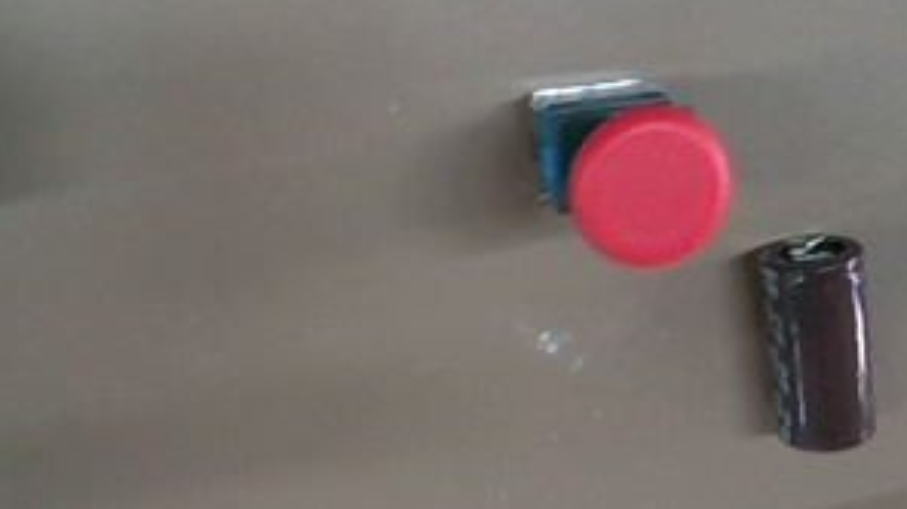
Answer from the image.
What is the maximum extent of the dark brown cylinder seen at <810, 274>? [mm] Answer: 64
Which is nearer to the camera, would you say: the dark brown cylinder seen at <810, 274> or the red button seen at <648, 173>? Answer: red button
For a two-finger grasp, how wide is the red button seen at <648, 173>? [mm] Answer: 39
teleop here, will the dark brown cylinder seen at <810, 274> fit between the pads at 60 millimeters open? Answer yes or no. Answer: Yes
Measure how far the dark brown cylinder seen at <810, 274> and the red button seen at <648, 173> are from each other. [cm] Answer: 9.5
